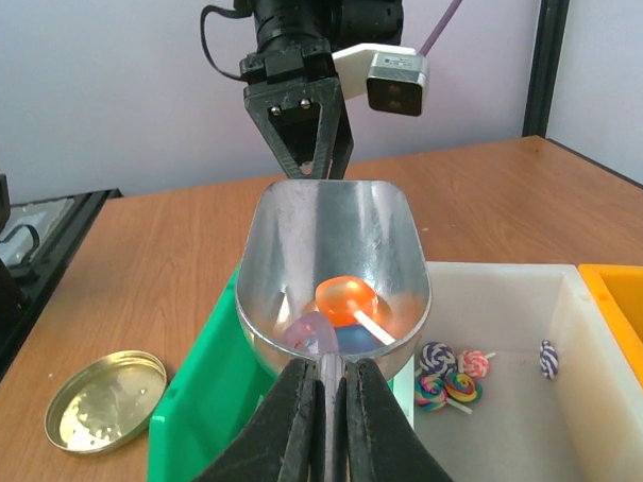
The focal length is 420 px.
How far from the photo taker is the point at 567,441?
26.0 cm

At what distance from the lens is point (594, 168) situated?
1.879 ft

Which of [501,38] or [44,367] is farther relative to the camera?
[501,38]

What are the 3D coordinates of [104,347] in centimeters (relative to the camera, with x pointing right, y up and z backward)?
(-19.4, -9.6, -37.5)

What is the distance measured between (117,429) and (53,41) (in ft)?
1.750

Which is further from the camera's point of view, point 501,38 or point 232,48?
point 501,38

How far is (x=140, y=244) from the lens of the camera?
519 mm

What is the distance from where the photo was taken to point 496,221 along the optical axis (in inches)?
19.14

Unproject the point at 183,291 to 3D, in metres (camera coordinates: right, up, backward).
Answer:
(-0.143, -0.052, -0.432)

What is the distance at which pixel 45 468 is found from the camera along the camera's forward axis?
0.931 ft

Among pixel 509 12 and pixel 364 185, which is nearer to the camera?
pixel 364 185

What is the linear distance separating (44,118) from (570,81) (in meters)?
0.802

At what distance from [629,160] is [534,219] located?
0.204 metres

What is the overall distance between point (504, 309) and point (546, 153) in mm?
438

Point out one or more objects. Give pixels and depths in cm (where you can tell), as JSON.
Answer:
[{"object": "white bin", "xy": [509, 428], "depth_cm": 27.0}, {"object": "metal scoop", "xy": [307, 237]}]

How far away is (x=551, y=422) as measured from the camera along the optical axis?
27.1 centimetres

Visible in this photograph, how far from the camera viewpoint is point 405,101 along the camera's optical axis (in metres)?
0.309

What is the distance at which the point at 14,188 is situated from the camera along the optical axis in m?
0.664
